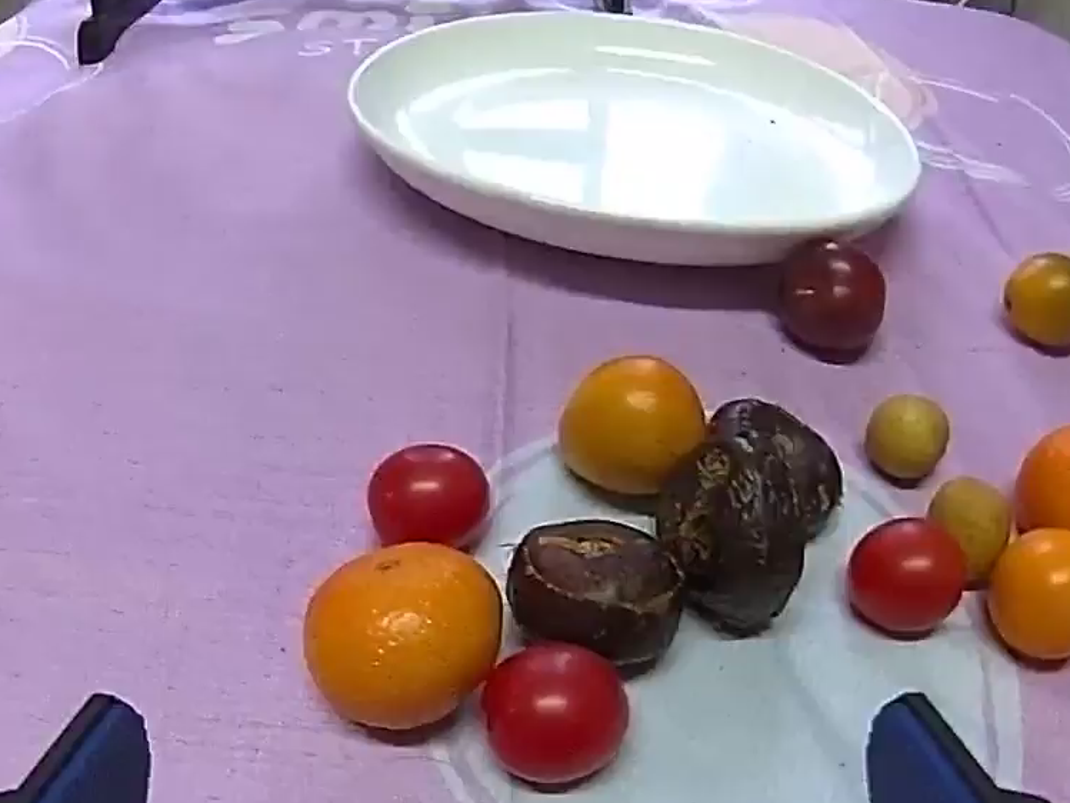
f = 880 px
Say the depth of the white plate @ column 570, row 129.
That's 0.397 m.
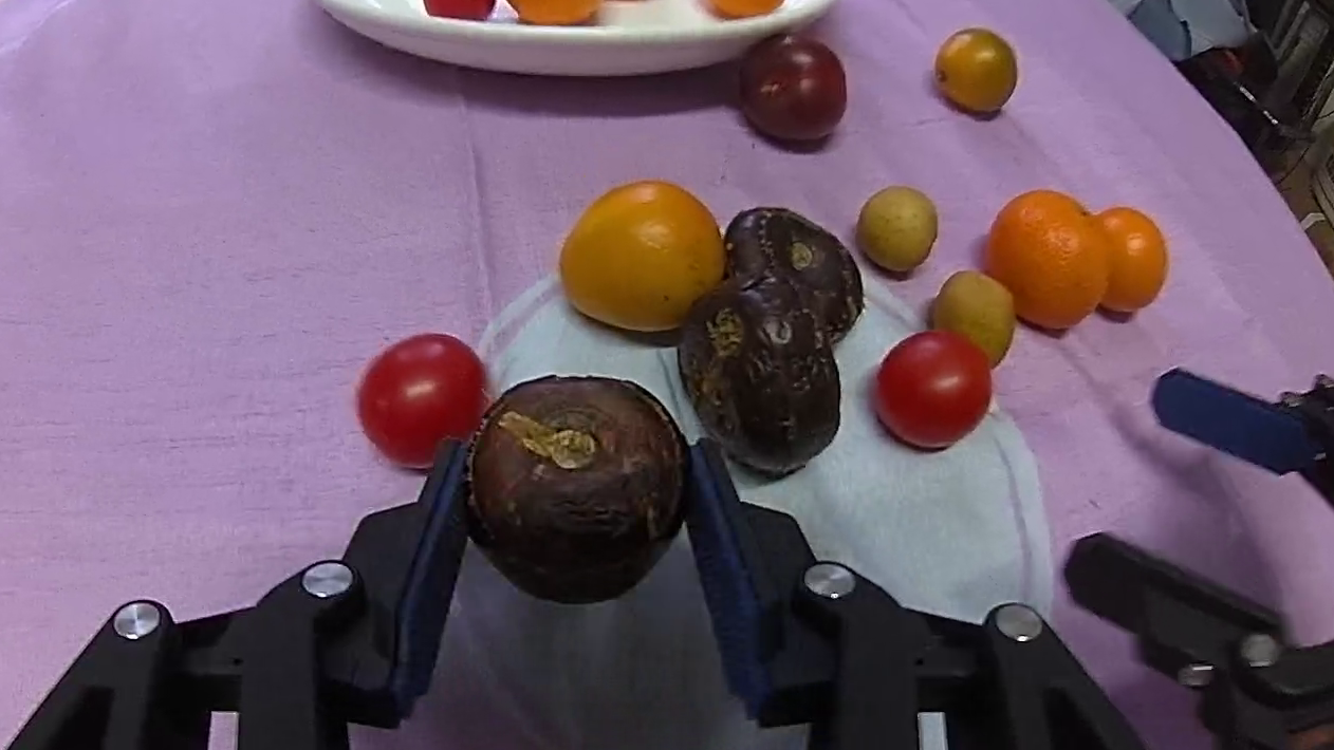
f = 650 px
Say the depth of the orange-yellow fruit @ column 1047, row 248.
That's 0.156 m.
